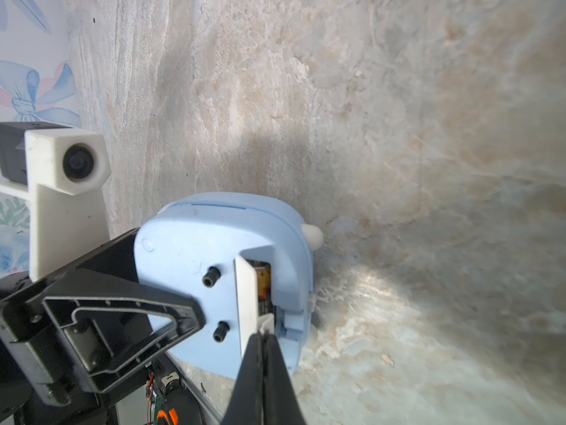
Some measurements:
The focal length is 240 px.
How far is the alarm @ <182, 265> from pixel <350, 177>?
The alarm @ <182, 265> and pixel <350, 177> are 91 millimetres apart.
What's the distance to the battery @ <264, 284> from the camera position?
Relative to the camera, the battery @ <264, 284> sits at a depth of 101 millimetres.
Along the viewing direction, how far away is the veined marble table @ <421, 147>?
In this image, the depth of the veined marble table @ <421, 147> is roughly 100 millimetres.
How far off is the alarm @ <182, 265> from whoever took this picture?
The alarm @ <182, 265> lies at roughly 110 millimetres from the camera.
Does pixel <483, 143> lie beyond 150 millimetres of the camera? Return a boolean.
False
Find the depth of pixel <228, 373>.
Looking through the camera, pixel <228, 373> is about 126 millimetres away.
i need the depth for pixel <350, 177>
From the lens, pixel <350, 177> is about 120 millimetres away.
